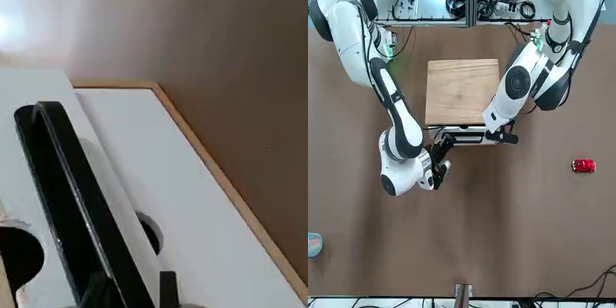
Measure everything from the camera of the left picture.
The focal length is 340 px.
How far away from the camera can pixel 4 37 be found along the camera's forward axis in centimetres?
96.7

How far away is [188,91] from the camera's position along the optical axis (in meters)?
0.343

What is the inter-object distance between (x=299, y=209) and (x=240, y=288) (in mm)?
75

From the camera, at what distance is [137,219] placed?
20.9 cm

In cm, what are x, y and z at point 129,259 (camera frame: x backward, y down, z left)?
(-15.8, 5.0, 1.2)

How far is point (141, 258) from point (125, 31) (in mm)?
324

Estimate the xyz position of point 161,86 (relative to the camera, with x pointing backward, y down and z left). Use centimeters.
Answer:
(-38.0, -7.5, -0.8)

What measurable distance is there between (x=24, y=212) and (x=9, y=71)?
0.133 metres

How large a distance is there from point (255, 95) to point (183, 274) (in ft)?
0.498

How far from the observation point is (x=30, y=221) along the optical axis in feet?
0.608

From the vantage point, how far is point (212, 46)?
12.22 inches

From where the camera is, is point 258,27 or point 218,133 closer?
point 258,27

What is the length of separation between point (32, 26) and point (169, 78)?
0.508 meters

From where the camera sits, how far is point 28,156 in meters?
0.207

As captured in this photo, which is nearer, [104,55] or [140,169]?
[140,169]

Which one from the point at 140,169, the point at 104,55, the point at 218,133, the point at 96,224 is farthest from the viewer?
the point at 104,55

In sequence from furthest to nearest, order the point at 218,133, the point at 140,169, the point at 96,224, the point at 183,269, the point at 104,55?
the point at 104,55
the point at 218,133
the point at 140,169
the point at 183,269
the point at 96,224

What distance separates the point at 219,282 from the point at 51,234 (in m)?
0.116

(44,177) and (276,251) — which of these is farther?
(276,251)

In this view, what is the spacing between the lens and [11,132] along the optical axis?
8.85 inches

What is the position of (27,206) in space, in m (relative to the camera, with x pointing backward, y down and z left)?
(-0.191, 0.030, 0.071)

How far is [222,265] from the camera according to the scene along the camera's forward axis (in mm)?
235

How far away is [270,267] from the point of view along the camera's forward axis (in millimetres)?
250
